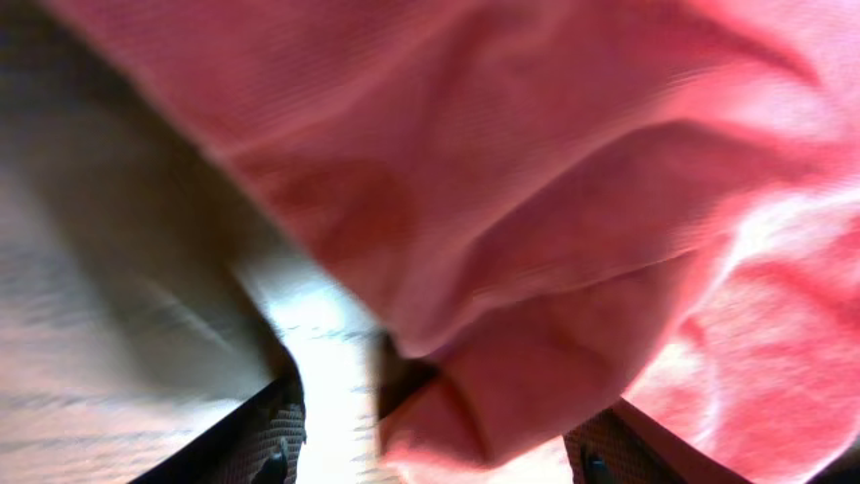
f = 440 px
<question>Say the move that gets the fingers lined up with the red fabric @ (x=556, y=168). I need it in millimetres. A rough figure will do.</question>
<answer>22 mm right, 51 mm up</answer>
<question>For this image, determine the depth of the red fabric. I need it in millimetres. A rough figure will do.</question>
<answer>74 mm</answer>
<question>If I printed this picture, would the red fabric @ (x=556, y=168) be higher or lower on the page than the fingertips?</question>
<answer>higher</answer>
